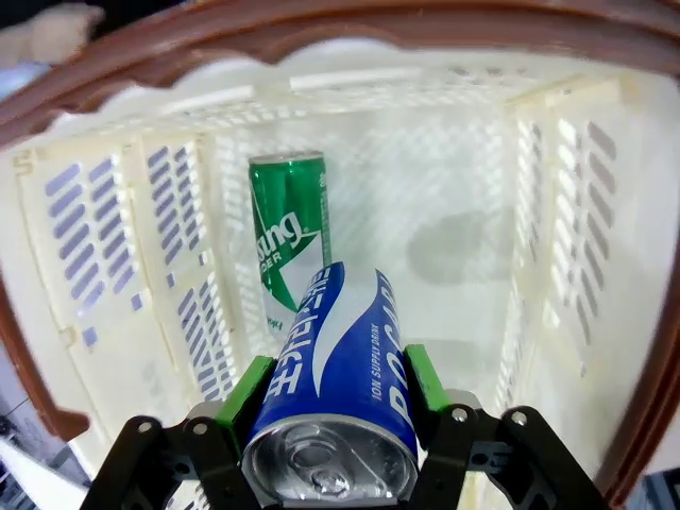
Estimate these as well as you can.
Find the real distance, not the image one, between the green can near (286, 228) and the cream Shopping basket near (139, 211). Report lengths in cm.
9.5 centimetres
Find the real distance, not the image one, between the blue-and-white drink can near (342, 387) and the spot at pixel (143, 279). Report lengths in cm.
17.3 centimetres
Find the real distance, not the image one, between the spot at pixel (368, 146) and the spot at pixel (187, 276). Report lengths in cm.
16.2 centimetres
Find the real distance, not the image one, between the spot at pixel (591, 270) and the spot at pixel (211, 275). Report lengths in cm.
26.9 centimetres
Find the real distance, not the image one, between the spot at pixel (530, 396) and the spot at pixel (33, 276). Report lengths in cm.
26.5 centimetres
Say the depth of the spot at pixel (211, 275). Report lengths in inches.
12.0 inches
